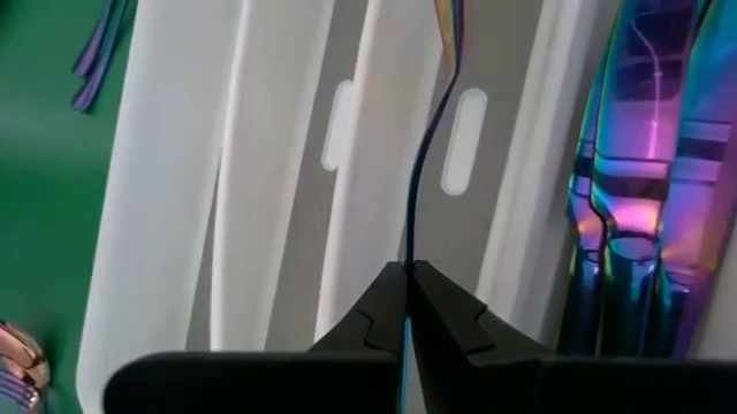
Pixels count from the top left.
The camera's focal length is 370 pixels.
**What depth does the camera see point (x=177, y=182) at? [mm]**
193 mm or so.

**Point (x=306, y=121) nearer to the lens than point (x=669, y=304)?**
no

**I want the one farther from the camera, point (x=653, y=261) or point (x=12, y=50).**
Point (x=12, y=50) sits farther back.

